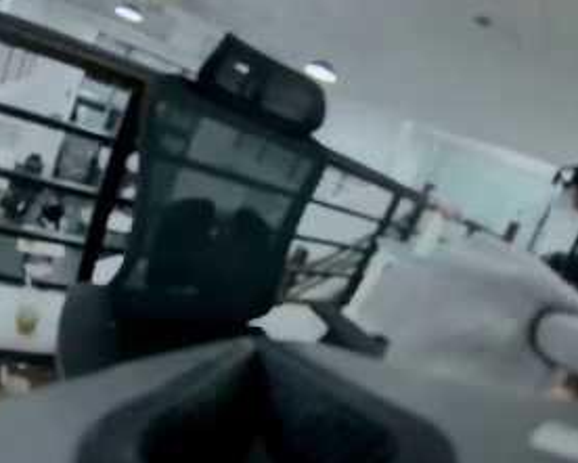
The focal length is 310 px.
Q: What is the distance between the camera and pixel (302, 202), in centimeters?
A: 86.7 cm
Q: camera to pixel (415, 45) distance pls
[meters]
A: 3.722 m
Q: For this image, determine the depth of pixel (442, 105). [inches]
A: 184.7 in
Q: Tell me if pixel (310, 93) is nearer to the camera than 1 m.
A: Yep
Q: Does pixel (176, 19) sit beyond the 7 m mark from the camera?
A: Nope
